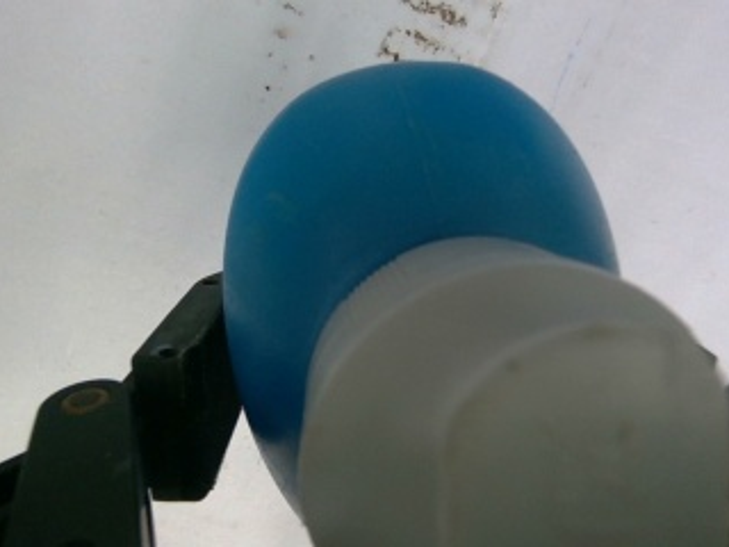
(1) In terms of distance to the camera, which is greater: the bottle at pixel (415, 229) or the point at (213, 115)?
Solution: The point at (213, 115)
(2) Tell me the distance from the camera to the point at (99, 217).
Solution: 20.7 cm
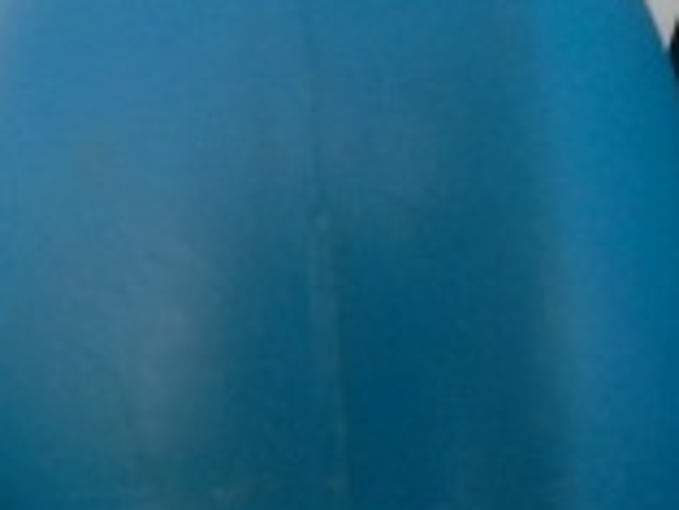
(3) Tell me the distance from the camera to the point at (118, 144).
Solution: 6.8 cm
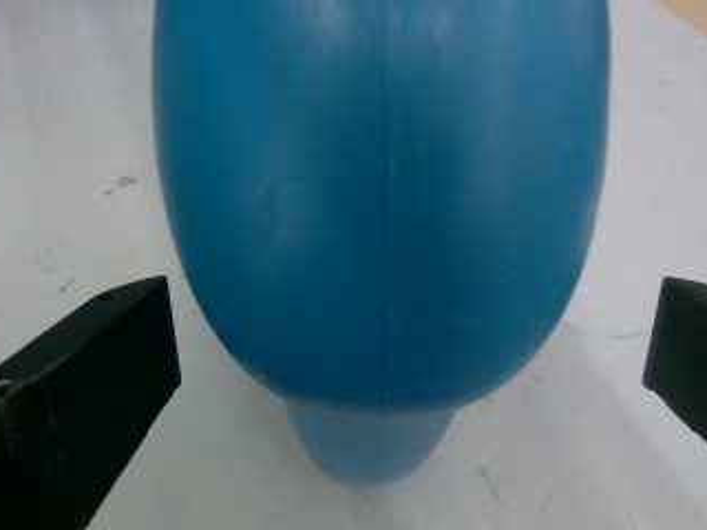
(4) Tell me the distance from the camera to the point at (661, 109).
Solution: 25.9 cm
